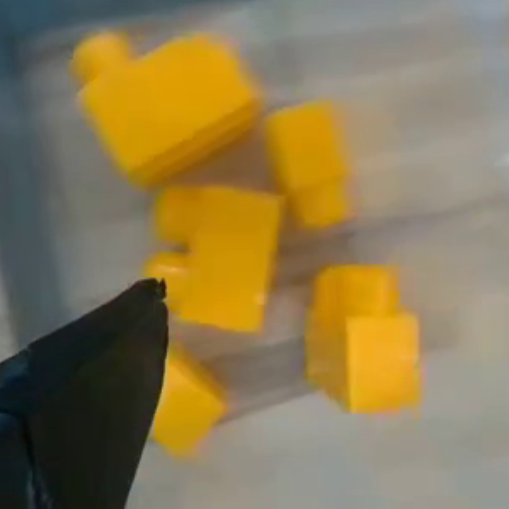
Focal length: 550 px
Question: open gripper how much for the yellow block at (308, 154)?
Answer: 3.4 cm

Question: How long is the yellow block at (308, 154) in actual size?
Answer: 5.8 cm

